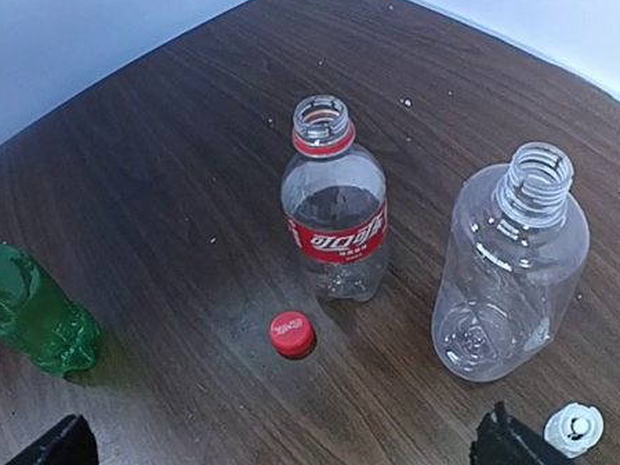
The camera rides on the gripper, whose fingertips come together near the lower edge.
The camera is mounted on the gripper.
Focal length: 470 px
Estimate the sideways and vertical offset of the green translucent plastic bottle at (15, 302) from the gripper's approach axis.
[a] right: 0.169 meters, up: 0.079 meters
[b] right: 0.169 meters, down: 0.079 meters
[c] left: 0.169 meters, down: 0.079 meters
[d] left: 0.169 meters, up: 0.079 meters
c
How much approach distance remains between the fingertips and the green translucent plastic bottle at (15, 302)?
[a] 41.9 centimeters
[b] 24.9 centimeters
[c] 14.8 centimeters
c
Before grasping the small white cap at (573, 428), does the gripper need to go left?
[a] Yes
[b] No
b
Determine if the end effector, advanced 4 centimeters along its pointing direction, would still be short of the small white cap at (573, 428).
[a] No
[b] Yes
b
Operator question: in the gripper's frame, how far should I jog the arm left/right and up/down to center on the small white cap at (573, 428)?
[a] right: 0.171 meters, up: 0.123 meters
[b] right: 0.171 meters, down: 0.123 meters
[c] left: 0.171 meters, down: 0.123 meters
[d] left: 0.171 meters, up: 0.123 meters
b
